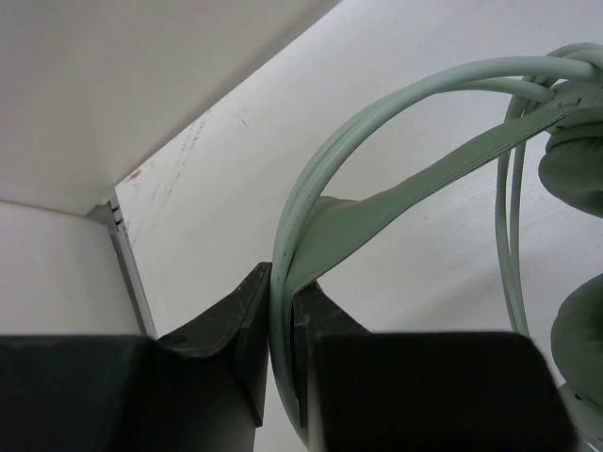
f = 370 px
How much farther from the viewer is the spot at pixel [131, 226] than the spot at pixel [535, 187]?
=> 0.264 m
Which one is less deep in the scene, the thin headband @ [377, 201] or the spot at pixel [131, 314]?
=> The thin headband @ [377, 201]
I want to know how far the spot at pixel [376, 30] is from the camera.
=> 0.496 m
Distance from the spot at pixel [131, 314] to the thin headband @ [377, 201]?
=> 0.701 m
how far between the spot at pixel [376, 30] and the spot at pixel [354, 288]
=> 0.347 m
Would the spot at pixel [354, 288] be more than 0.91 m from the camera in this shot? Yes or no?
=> No
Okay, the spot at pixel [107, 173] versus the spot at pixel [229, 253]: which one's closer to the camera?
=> The spot at pixel [229, 253]
